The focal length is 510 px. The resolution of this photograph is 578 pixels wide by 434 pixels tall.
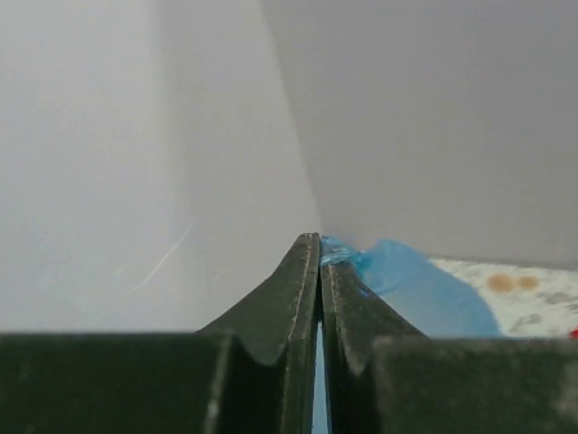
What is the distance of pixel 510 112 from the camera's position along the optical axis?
622 mm

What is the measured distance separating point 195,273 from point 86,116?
0.681 ft

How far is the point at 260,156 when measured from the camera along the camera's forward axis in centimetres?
66.0

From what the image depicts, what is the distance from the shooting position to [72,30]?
379 mm

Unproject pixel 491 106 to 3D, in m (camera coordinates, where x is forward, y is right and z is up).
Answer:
(0.626, 0.260, 0.143)

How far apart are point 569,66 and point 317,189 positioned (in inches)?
16.25

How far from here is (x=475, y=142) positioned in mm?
669

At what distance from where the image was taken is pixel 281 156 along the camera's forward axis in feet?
2.34

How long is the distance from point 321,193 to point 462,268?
25.9 cm

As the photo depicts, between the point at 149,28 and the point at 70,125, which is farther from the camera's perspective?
the point at 149,28

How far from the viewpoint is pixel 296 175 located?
2.513 feet

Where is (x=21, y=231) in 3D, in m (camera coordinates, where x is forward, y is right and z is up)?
(0.355, -0.181, -0.009)

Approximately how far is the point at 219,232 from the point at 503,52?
39.7cm

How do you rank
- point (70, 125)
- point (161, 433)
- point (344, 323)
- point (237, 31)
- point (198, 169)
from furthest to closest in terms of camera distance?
1. point (237, 31)
2. point (198, 169)
3. point (70, 125)
4. point (344, 323)
5. point (161, 433)

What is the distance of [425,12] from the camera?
576mm

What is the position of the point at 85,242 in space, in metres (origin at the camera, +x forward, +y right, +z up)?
(0.406, -0.158, -0.019)

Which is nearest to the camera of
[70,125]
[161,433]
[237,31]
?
[161,433]

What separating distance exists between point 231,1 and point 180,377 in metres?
0.60

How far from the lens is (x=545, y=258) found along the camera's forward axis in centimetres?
76.0

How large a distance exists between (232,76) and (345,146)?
23.1cm

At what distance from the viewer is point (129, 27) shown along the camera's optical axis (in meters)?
0.43

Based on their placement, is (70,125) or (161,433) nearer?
(161,433)

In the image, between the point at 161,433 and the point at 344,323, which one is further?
the point at 344,323
